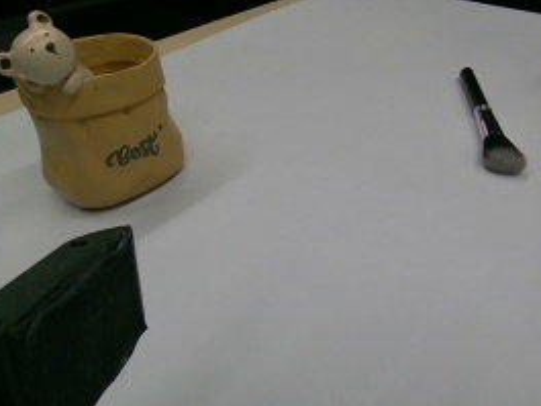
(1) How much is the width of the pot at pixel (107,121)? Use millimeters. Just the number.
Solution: 74
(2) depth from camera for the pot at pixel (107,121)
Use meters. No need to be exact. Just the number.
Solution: 0.24
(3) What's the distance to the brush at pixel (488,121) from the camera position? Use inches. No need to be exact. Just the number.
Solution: 12
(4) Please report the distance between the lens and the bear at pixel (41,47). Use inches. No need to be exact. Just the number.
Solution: 8
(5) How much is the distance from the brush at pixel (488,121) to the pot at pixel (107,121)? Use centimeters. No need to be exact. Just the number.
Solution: 25
